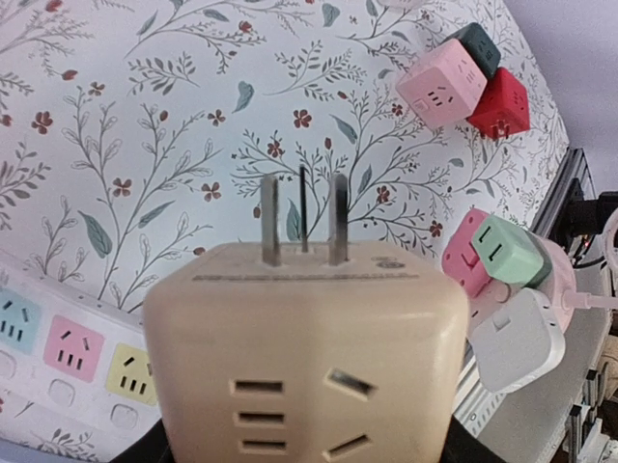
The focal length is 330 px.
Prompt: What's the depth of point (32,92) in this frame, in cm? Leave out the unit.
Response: 16.5

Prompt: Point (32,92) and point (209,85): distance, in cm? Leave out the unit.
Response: 13.6

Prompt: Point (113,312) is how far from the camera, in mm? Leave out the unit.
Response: 176

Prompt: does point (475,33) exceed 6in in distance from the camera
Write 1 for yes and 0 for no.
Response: 1

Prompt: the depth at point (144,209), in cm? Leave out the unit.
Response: 20.1

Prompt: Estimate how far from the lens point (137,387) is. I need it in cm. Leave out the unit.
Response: 16.6

